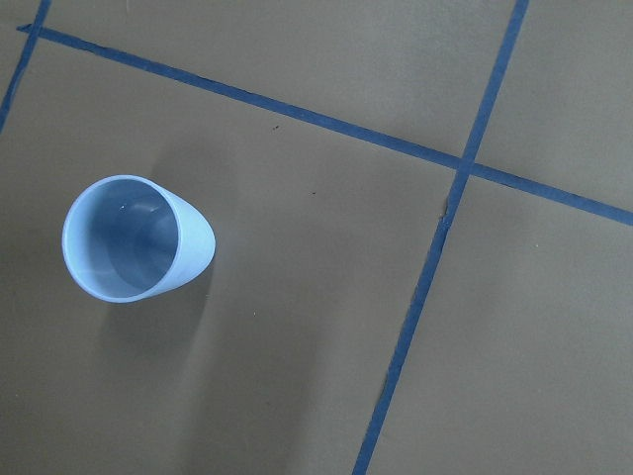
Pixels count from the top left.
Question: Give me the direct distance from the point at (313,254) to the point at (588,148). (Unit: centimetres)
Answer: 23.6 cm

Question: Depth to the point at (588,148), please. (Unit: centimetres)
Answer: 36.3 cm

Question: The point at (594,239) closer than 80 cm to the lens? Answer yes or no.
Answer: Yes

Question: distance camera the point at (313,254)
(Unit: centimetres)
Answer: 37.7 cm

